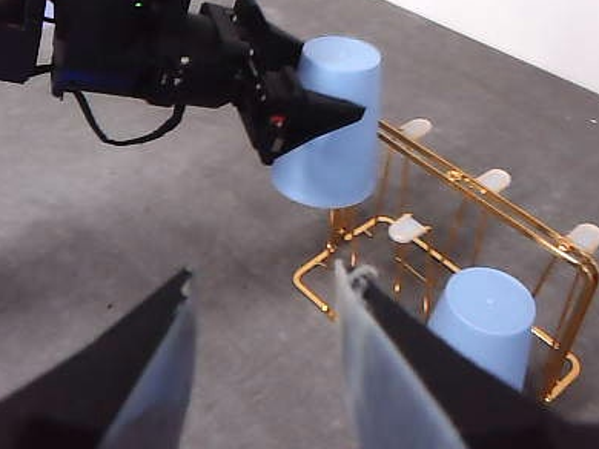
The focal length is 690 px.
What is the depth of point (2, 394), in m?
0.55
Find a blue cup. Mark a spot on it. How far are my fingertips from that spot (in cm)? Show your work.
Where the fingertips would meet: pixel (283, 317), depth ≈ 12.3 cm
Blue cup: pixel (483, 315), depth ≈ 43.3 cm
Forward = object depth − fingertip depth = 43.3 − 12.3 = 31.0 cm
Right of the fingertips ≈ 12.7 cm
Down from the fingertips ≈ 7.3 cm
Distance = √(forward² + right² + down²) = √(31.0² + 12.7² + 7.3²) = 34.3 cm
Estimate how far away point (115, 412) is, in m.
0.08
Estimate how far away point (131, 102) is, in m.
0.84
